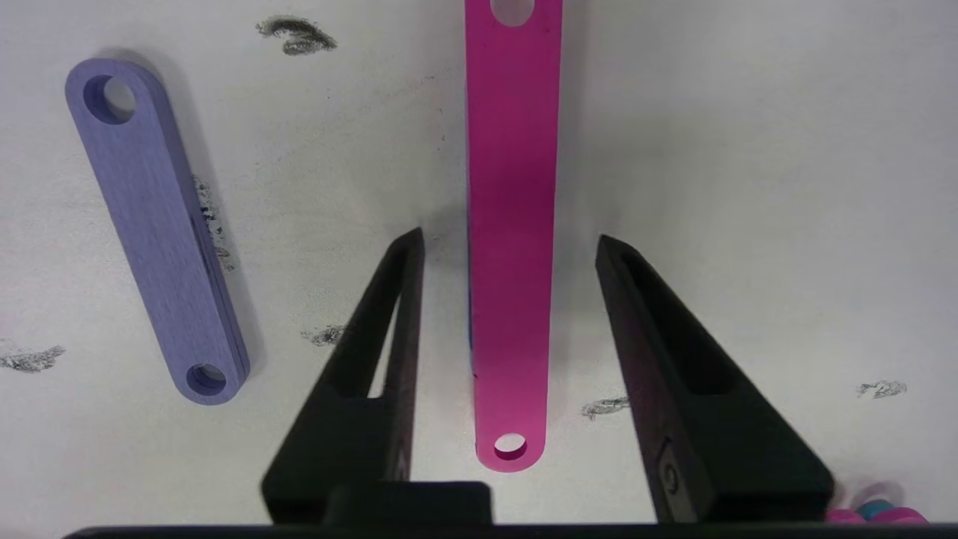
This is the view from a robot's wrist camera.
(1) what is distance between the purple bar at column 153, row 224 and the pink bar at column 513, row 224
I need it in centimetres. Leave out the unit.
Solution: 8.5
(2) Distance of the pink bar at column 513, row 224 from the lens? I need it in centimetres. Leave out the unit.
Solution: 11.2
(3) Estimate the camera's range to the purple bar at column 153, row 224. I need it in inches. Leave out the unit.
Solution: 4.5
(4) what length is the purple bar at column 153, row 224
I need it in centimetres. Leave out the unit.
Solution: 8.6
